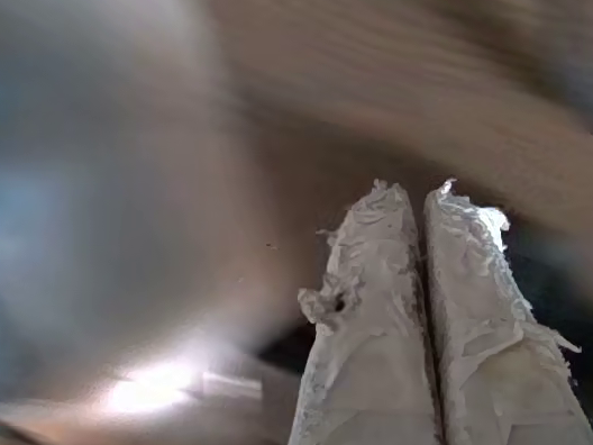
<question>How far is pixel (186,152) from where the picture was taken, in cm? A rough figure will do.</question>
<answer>99 cm.</answer>
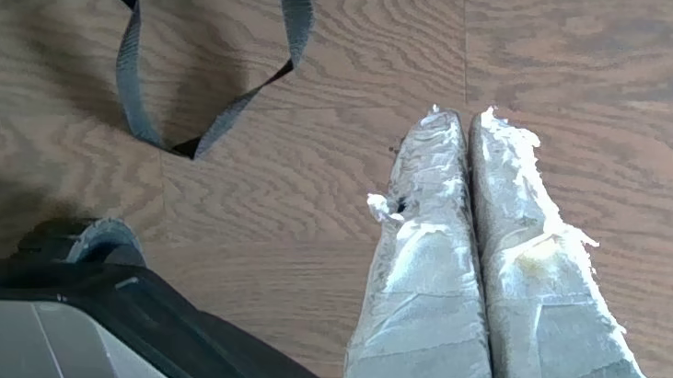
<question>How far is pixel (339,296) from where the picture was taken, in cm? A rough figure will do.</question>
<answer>61 cm.</answer>
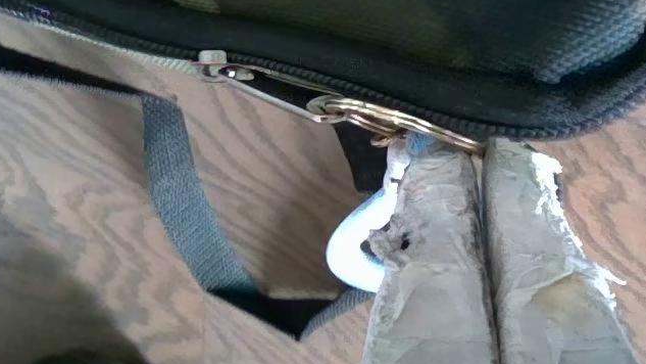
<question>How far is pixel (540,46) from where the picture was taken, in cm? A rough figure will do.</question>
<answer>9 cm.</answer>
